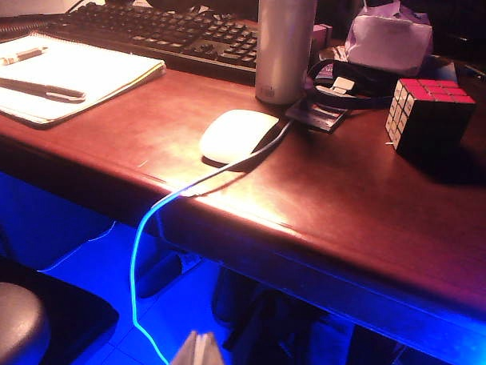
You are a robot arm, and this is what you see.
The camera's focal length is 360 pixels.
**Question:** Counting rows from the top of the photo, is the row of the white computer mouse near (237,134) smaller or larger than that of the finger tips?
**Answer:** smaller

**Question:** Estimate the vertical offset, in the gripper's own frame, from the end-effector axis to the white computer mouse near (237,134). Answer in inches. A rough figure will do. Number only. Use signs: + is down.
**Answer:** 2

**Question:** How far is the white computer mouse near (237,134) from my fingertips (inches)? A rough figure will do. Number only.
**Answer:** 11

